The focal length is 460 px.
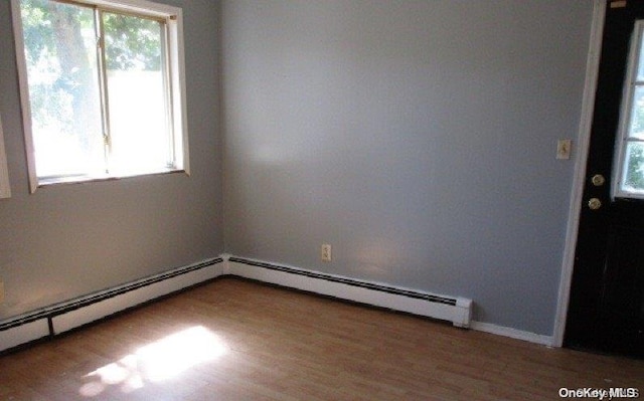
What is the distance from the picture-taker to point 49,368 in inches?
96.0

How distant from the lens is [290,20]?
133 inches

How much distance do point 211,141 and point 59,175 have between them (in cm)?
121

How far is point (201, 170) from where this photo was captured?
3717mm

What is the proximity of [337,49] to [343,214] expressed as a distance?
1176mm

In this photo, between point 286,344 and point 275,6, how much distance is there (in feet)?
7.92

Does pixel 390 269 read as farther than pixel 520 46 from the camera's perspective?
Yes

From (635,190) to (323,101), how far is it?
78.8 inches

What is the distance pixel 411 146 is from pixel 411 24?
30.6 inches

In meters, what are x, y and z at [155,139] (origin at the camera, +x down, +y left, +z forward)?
(-0.46, 1.25, 3.44)

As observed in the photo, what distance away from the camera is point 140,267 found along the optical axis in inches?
131

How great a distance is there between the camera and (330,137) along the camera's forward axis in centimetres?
333

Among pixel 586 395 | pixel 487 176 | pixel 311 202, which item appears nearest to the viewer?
pixel 586 395

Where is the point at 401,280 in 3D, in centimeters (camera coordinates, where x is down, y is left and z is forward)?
(57, -56, 321)

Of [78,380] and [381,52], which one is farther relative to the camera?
[381,52]

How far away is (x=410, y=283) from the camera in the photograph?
319 cm

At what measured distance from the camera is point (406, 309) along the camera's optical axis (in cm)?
317

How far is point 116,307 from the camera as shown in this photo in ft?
10.1

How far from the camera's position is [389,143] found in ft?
10.2

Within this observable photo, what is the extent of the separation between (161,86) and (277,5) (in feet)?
3.47

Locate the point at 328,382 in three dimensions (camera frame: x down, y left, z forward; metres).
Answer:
(0.93, -0.03, 2.34)

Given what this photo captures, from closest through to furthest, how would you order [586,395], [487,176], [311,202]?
[586,395], [487,176], [311,202]

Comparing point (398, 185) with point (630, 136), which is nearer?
point (630, 136)
